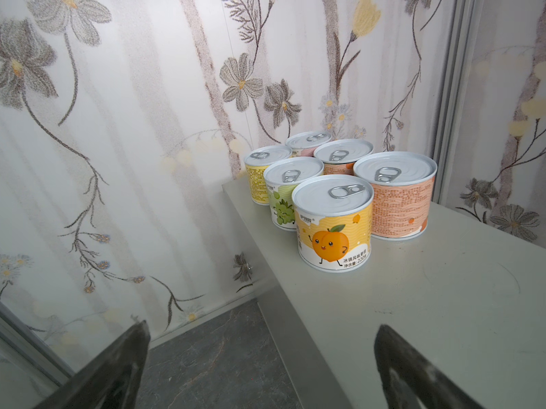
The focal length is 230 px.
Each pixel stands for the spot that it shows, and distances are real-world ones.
<question>Please give distance of point (12, 231) from point (461, 116). Tell me briefly.</question>
<answer>Straight-line distance, point (12, 231) to point (461, 116): 1122 millimetres.</answer>
<question>Not the pixel distance, the real one: how far is point (428, 350) from point (36, 171)? Use a full sentence.</question>
<answer>As the crow flies, point (428, 350) to point (36, 171) is 591 millimetres.</answer>
<question>Estimate depth: point (486, 345). Use a full sentence.</question>
<answer>Measured from the camera, point (486, 345) is 156 millimetres away.</answer>
<question>Range to point (461, 116)? Use a full sentence.</question>
<answer>Point (461, 116) sits 705 millimetres from the camera.</answer>
<question>If you stretched a string from point (4, 46) straight to point (486, 345), how long would it be? Use a full sentence.</question>
<answer>As the crow flies, point (4, 46) to point (486, 345) is 640 millimetres.</answer>
<question>Range to point (4, 46)? Use a full sentence.</question>
<answer>Looking through the camera, point (4, 46) is about 317 millimetres away.</answer>
<question>From the camera, how far is point (80, 253)? Use a full sentence.</question>
<answer>The distance between the lens and point (80, 253) is 464 millimetres.</answer>
